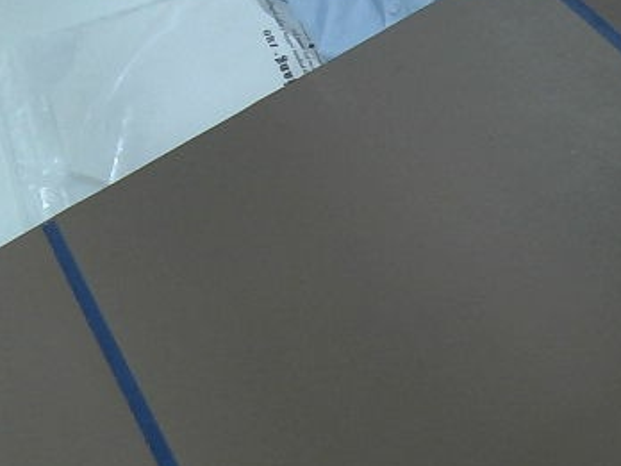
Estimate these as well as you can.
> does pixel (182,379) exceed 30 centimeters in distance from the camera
Yes.
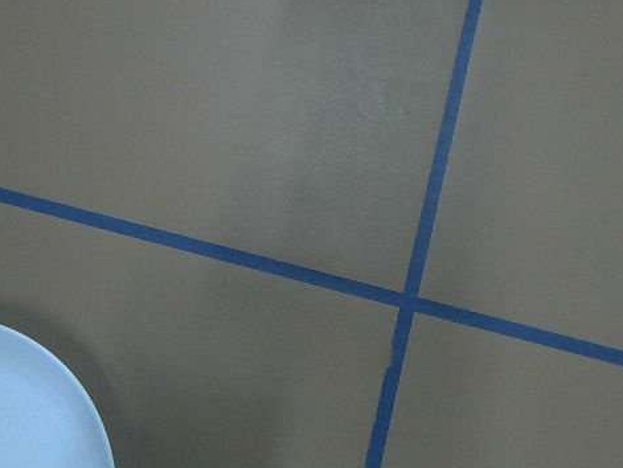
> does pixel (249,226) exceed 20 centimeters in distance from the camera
Yes.
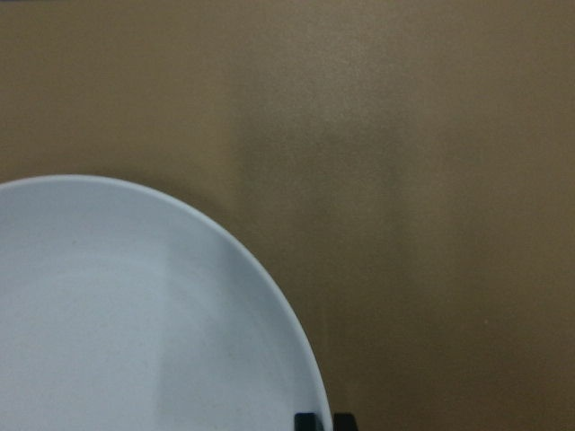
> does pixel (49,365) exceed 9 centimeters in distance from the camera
Yes.
